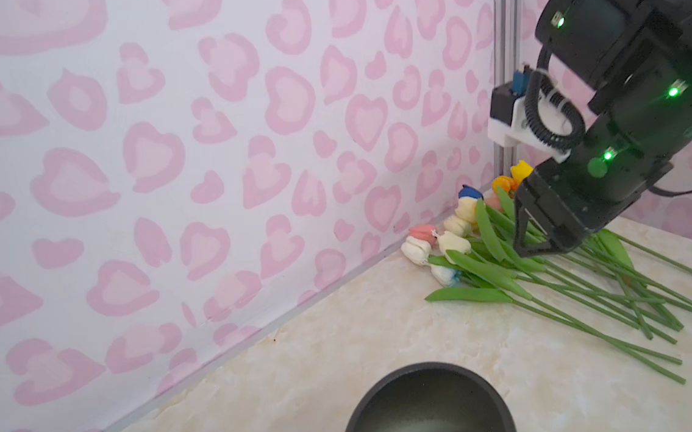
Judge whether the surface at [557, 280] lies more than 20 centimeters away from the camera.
Yes.

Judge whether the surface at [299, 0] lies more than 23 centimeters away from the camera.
Yes.

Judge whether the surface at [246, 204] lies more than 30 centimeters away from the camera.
Yes.

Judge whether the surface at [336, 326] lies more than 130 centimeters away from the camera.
No.

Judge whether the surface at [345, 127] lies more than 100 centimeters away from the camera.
No.

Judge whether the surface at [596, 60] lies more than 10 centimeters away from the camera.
Yes.

